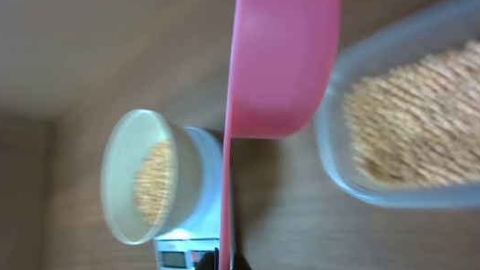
1. left/right + up/down from the tool axis to the pink scoop seen at [287, 25]
a. right: 2cm / down: 7cm
b. right: 2cm / up: 7cm
b. right: 2cm / up: 7cm
2. distance from camera to the pink scoop seen at [287, 25]?
a. 6cm
b. 9cm
c. 12cm
d. 4cm
b. 9cm
3. how far sideways is the scale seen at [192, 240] from the tool tip
a. left: 5cm
b. right: 5cm
a. left: 5cm
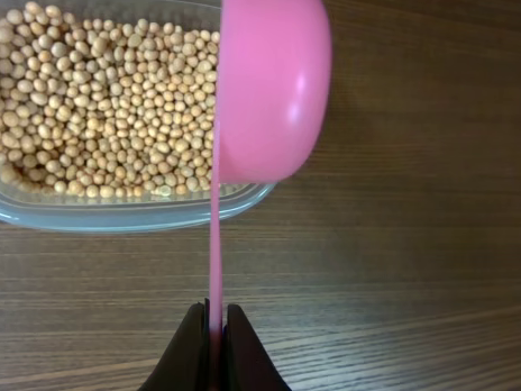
4. left/right + up/down from the tool axis to the pink scoop seen at [276, 47]
a. right: 2cm / up: 6cm
b. right: 2cm / down: 6cm
a. right: 2cm / up: 6cm
5. distance from camera to the pink scoop seen at [276, 47]?
a. 10cm
b. 21cm
a. 10cm
